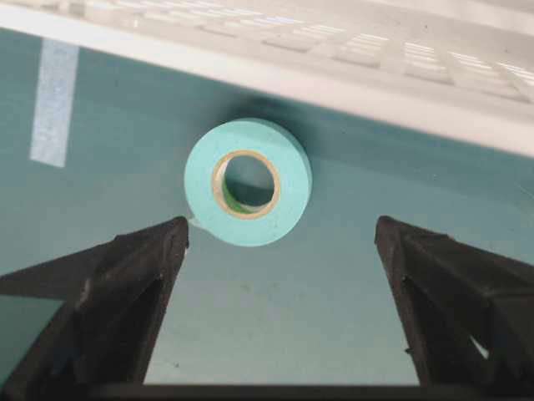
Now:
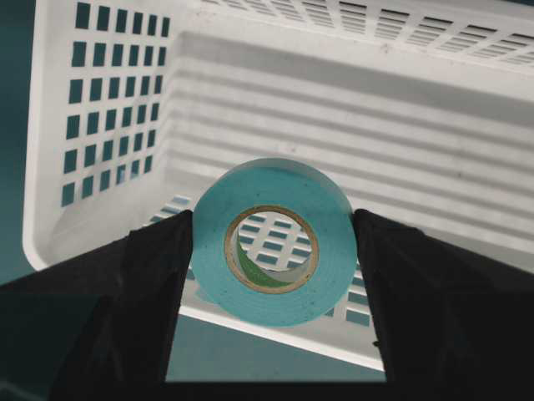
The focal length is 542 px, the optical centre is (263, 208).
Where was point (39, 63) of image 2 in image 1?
out of view
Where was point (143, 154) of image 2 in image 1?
out of view
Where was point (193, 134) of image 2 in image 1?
out of view
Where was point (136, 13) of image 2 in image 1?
out of view
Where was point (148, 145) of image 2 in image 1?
out of view
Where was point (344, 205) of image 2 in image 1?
moved
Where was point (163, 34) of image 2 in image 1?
out of view
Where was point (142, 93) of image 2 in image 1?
out of view
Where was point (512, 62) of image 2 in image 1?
out of view
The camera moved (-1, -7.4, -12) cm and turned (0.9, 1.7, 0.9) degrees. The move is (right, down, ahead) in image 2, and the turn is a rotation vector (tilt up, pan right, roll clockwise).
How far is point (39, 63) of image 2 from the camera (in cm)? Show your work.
Same point in image 1: out of view, so can't triangulate
Estimated depth ≈ 20.6 cm
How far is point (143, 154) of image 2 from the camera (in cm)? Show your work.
Same point in image 1: out of view, so can't triangulate
Estimated depth ≈ 31.2 cm
